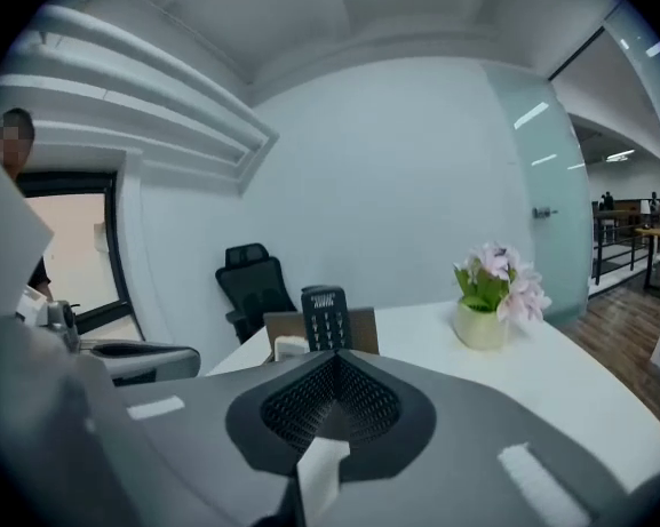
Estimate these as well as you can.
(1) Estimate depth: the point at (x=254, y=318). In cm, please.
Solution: About 118.8 centimeters.
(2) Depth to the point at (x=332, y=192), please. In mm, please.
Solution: Roughly 1240 millimeters.
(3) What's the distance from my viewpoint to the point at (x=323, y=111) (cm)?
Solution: The depth is 115.0 centimeters.
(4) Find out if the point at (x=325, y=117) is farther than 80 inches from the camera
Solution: No
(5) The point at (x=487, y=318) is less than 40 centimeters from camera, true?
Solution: Yes
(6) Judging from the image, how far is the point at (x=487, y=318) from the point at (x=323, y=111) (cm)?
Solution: I'd say 166.2 centimeters.
